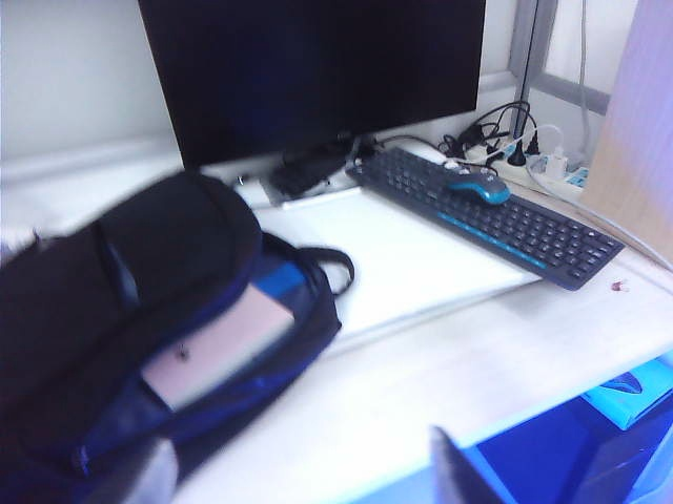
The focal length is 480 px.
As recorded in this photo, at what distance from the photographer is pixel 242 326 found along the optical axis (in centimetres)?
53.5

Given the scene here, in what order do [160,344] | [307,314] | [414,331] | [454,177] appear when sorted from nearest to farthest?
[160,344] < [307,314] < [414,331] < [454,177]

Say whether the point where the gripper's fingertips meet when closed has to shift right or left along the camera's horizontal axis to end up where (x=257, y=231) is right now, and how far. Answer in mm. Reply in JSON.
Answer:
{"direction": "left", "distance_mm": 80}

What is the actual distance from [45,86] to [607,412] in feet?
3.420

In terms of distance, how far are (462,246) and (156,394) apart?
45.7 centimetres

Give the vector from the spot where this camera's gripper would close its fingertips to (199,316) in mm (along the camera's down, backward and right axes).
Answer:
(15, -308, -114)

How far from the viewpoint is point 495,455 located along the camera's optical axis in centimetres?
119.6

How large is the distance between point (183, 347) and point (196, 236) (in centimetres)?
12.1

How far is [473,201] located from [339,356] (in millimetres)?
335

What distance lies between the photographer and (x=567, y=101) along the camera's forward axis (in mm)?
944

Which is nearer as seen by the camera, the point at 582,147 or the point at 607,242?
the point at 607,242

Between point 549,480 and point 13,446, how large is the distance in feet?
3.212

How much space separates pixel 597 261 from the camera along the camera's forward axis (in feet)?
2.115

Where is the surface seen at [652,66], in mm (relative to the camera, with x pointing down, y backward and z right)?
(-266, -679, 436)

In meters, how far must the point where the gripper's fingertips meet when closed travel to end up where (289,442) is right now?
0.465

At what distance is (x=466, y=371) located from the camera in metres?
0.598

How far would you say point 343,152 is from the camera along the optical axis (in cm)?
90.6

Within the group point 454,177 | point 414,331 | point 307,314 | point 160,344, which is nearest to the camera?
point 160,344

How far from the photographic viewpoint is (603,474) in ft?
3.003

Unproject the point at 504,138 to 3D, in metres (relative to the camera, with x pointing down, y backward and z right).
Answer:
(-0.245, -1.014, 0.336)

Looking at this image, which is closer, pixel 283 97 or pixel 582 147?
pixel 283 97

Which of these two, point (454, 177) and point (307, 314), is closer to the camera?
point (307, 314)

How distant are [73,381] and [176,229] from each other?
178mm

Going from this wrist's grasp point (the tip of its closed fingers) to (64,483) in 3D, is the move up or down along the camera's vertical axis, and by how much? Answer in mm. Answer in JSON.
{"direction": "down", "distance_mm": 156}

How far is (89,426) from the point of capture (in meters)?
0.397

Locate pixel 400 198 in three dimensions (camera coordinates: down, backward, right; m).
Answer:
(-0.090, -0.788, 0.090)

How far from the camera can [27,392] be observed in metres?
0.414
